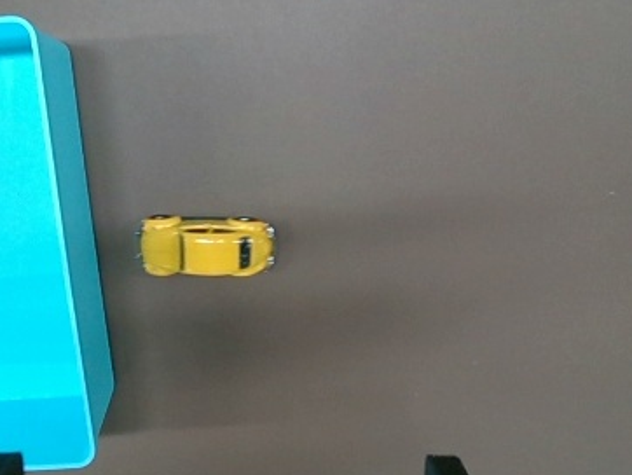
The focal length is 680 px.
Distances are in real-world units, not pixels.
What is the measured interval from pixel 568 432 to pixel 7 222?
51.2 centimetres

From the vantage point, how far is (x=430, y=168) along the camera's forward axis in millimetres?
551

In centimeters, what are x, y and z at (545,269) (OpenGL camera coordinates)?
(19.0, -2.6, -57.6)

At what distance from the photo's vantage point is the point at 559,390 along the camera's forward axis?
60.2cm

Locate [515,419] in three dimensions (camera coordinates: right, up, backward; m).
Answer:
(0.173, -0.159, -0.607)

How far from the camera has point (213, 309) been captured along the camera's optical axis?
56.9 cm

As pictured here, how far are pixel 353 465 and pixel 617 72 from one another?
39.5 cm

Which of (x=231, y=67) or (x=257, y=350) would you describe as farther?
(x=257, y=350)

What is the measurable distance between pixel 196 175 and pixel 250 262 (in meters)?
0.084

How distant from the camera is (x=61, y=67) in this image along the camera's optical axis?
47.1cm

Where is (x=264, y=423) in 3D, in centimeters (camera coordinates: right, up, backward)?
(-4.6, -16.2, -59.5)

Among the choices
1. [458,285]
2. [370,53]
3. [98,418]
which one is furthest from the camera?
[458,285]

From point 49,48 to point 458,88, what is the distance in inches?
12.07

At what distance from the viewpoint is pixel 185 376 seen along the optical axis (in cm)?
58.1

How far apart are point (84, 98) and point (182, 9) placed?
104 mm

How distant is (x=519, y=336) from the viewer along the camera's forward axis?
58.9cm

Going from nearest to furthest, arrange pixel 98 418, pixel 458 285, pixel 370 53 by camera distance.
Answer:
pixel 98 418
pixel 370 53
pixel 458 285

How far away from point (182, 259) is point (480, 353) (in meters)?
0.266

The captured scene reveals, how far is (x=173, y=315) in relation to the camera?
56.8cm

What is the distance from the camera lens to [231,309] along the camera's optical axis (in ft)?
1.870

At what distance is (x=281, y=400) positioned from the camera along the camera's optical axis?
591mm
